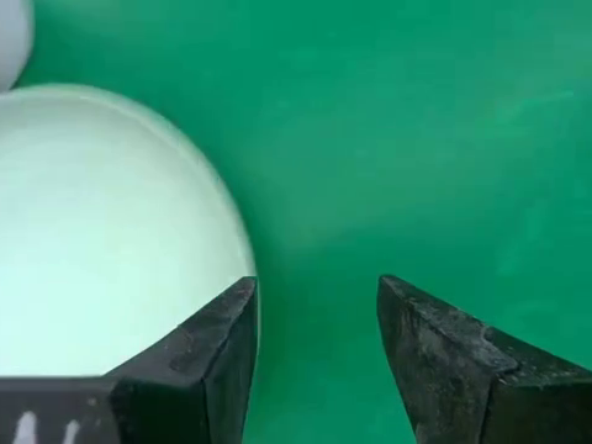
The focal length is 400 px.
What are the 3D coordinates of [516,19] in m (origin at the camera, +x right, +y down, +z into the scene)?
(0.099, -0.092, 0.184)

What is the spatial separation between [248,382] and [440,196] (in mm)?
127

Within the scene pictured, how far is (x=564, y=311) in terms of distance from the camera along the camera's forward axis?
0.173 m

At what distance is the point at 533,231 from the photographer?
0.176m

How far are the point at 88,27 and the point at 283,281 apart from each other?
16.6 centimetres

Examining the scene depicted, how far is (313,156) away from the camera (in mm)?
188

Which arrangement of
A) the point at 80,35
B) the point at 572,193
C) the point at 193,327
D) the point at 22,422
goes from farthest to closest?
the point at 80,35 > the point at 572,193 > the point at 193,327 > the point at 22,422

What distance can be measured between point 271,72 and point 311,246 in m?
0.086

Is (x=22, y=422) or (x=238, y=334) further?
(x=238, y=334)

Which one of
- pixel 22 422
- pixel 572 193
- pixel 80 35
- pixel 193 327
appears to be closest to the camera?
pixel 22 422

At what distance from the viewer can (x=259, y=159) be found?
19.1cm

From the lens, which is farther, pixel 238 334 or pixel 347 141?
pixel 347 141

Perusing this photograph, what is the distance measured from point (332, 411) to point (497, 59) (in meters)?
0.175

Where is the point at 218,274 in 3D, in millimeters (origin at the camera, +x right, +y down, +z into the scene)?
(-35, 24, 181)

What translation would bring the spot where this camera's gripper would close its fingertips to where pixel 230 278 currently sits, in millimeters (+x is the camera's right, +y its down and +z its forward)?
(-36, 5, 70)

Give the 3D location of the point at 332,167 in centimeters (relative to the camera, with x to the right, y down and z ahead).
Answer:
(1.7, -2.5, 18.7)

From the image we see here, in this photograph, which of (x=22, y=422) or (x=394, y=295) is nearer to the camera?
(x=22, y=422)

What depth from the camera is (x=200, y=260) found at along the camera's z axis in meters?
0.184

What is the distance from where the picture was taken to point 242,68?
19.5 cm

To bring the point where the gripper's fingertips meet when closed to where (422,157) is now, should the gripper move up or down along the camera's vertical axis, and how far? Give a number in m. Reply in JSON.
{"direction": "up", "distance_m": 0.049}

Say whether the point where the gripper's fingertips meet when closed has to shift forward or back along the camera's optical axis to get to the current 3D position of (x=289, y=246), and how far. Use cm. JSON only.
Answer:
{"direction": "forward", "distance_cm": 7.7}

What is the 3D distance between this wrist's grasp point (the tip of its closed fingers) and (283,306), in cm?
7.8

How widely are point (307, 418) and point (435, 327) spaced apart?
0.422 feet

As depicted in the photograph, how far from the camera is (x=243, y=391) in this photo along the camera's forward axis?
3.43 inches

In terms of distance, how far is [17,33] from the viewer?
0.624 ft

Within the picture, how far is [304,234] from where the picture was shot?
18.6 cm
